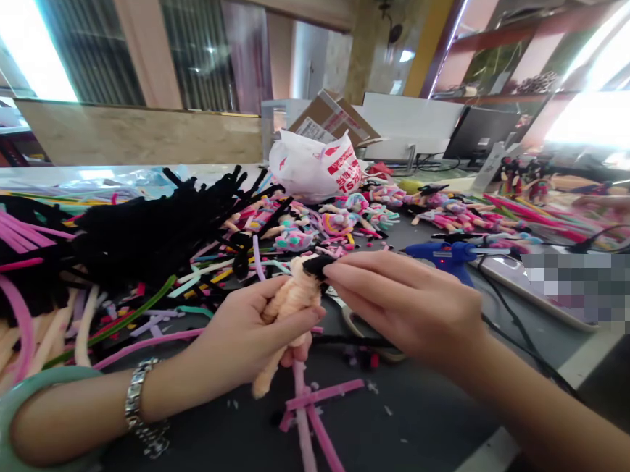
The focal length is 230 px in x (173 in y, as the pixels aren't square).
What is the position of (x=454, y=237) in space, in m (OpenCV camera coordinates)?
(0.267, 0.004, 0.449)

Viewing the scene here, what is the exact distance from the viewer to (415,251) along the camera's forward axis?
1.177 ft

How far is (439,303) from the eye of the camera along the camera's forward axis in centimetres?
11.7

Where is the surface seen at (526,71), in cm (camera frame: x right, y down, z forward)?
(117.7, -122.2, 127.4)

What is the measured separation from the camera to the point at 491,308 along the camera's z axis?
31.2 cm

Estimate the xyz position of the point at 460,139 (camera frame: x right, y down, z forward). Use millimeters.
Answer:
(751, -668, 1190)

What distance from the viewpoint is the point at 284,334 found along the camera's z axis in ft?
0.521

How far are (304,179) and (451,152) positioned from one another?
3.823ft

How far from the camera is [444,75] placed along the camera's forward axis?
5.418 feet

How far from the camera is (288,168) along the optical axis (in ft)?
1.464

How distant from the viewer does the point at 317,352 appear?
22.3 cm

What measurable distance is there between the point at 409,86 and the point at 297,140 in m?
2.106

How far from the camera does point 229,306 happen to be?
0.167 meters

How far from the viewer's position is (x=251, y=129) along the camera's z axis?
219.0 cm

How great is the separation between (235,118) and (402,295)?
8.492ft
